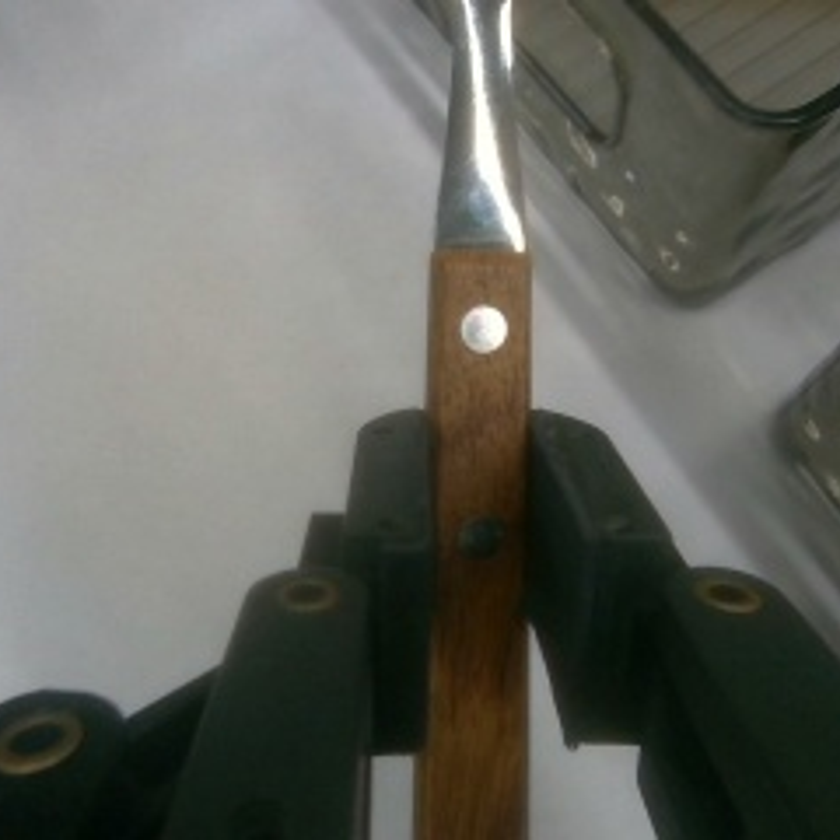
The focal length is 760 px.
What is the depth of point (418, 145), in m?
0.221
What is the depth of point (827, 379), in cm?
15.3
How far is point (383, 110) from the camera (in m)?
0.226
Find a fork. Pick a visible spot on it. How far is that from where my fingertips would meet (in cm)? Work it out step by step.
Where the fingertips would meet: pixel (468, 464), depth ≈ 11.2 cm
Fork: pixel (474, 460), depth ≈ 8.5 cm
Forward = object depth - fingertip depth = 8.5 - 11.2 = -2.7 cm
Right of the fingertips ≈ -0.1 cm
Down from the fingertips ≈ -0.2 cm
Total distance = sqrt(forward^2 + right^2 + down^2) = sqrt((-2.7)^2 + (-0.1)^2 + (-0.2)^2) = 2.7 cm
